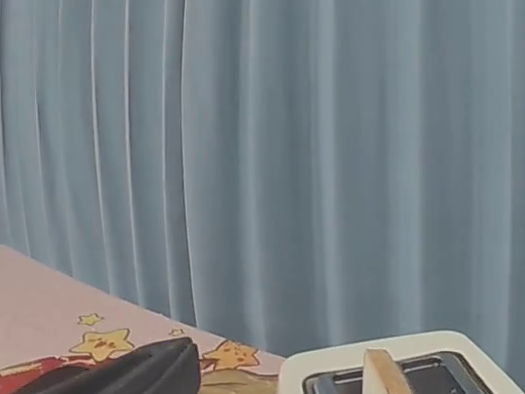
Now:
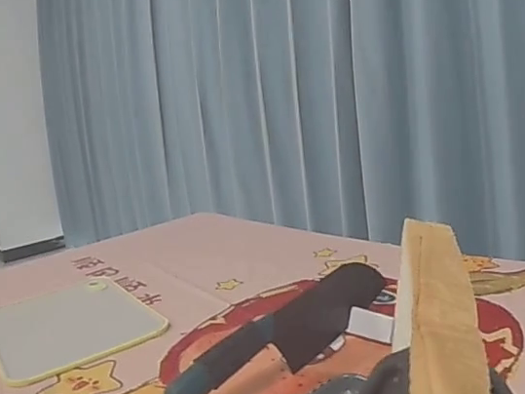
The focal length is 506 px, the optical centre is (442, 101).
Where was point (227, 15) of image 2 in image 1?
[70, 14]
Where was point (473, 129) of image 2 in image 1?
[303, 169]
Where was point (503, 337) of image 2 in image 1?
out of view
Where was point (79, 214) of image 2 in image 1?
out of view
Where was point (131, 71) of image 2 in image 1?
out of view
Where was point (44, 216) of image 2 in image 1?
out of view
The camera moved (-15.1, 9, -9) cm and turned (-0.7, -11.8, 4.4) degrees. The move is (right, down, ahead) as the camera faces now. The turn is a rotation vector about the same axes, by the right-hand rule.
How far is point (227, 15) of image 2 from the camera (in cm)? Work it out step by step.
Same point in image 1: (70, 14)
Lens distortion: too large to triangulate
Depth ≈ 173.5 cm
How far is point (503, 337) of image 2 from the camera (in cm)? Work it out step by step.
Same point in image 1: out of view, so can't triangulate
Depth ≈ 46.6 cm
